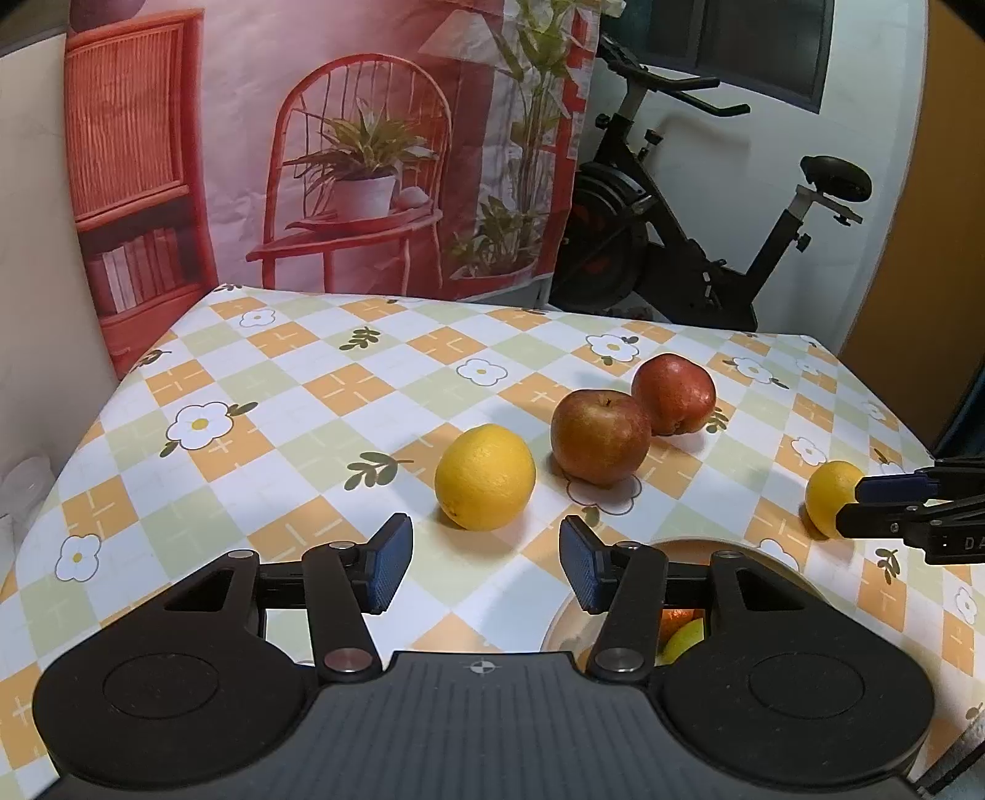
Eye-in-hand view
viewer distance to the desk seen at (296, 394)	346 mm
the lemon width, estimated	53 mm
sensor-to-dull red apple seen at (601, 436) distance	273 mm
farther of the lemon and the brighter red apple seen at (675, 394)	the brighter red apple
estimated 3D distance, the desk to the lemon seen at (485, 477)	192 mm
